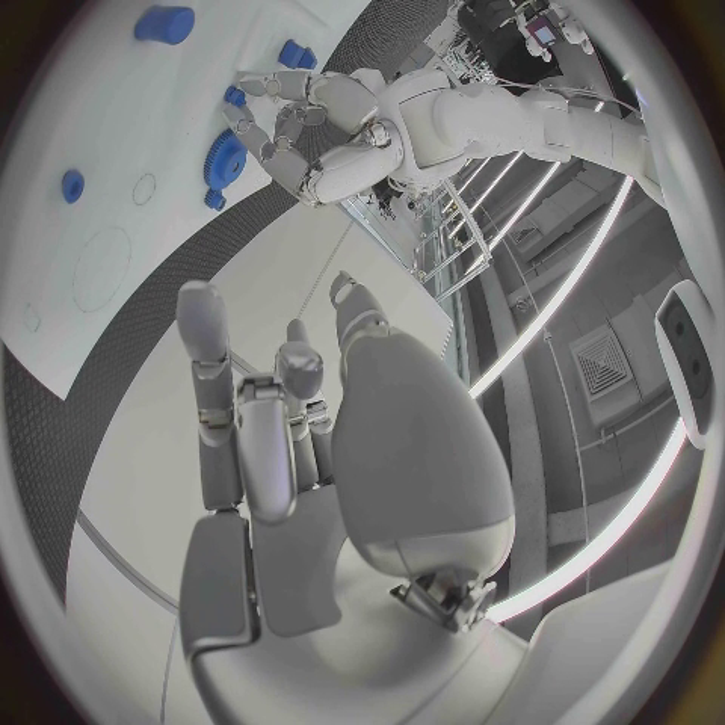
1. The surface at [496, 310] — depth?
It's 217.2 centimeters away.
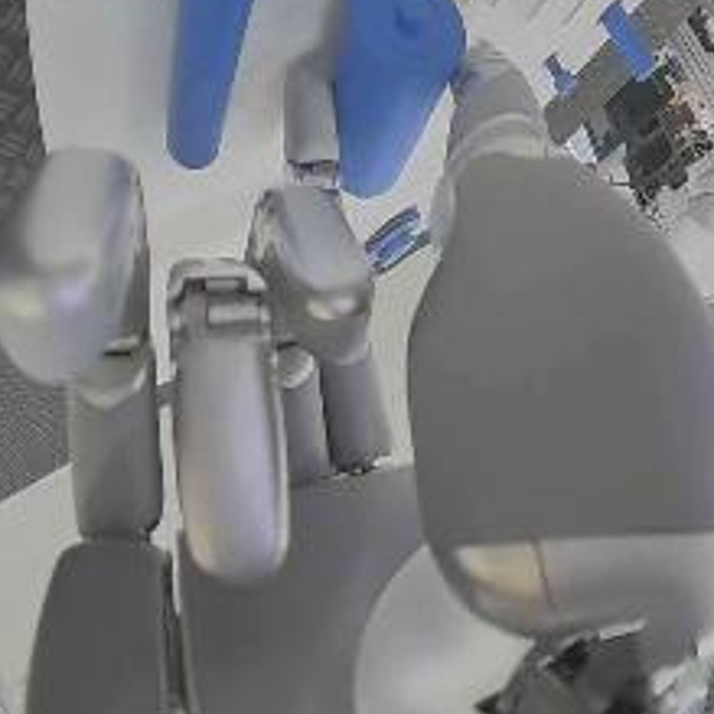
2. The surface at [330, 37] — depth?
It's 11.0 centimeters away.
